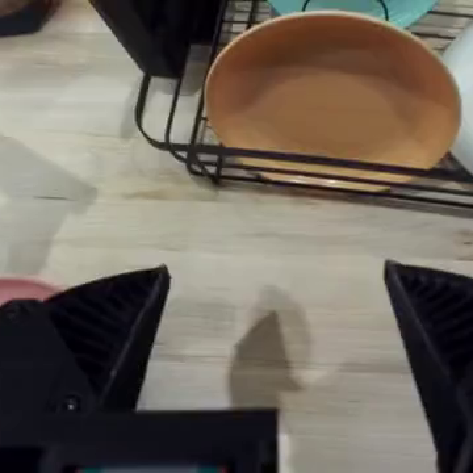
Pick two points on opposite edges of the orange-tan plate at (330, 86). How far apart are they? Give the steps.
Actual size ~ 16.2 cm
Edges: (210, 70), (459, 99)
Size in pixels = sqrt((459 - 210)**2 + (99 - 70)**2) = 251 px
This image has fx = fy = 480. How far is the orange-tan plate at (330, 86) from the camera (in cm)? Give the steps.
Distance = focal length * actual size / size in pixels = 480 * 16.2 / 251 = 31.0 cm
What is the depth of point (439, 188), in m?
0.413
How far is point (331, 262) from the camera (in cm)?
40.2
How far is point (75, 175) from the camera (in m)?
0.446
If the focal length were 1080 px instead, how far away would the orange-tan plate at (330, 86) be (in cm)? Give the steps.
Distance = focal length * actual size / size in pixels = 1080 * 16.2 / 251 = 69.7 cm
